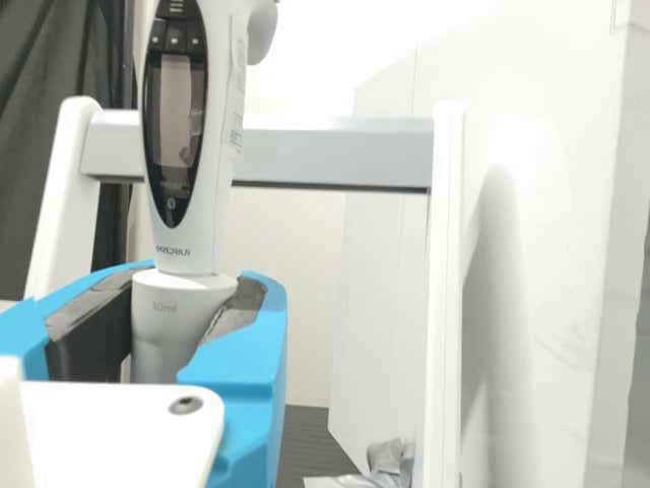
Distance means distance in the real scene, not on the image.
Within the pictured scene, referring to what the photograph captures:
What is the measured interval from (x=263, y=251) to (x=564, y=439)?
0.905m

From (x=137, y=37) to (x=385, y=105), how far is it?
863 millimetres

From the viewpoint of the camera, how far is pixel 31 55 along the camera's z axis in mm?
939

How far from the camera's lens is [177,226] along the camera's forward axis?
4.32 inches

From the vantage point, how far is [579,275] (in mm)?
255

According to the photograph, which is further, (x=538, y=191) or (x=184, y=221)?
(x=538, y=191)

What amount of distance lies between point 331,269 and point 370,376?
61.0cm

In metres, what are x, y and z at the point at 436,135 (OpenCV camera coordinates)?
(0.071, -0.072, 0.295)

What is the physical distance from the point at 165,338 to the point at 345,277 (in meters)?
0.453

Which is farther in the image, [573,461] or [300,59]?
[300,59]

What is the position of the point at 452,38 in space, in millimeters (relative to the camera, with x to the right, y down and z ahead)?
(103, -172, 373)

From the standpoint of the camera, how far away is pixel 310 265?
1.083 meters

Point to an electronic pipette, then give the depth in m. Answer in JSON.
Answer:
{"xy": [222, 121], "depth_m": 0.105}

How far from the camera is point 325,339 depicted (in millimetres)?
1076

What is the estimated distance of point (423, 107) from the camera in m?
0.408

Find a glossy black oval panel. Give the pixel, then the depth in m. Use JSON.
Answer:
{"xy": [174, 199], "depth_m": 0.108}

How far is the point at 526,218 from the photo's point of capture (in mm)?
292

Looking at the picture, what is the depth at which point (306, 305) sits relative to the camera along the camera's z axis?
1085mm

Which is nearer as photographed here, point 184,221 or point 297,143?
point 184,221
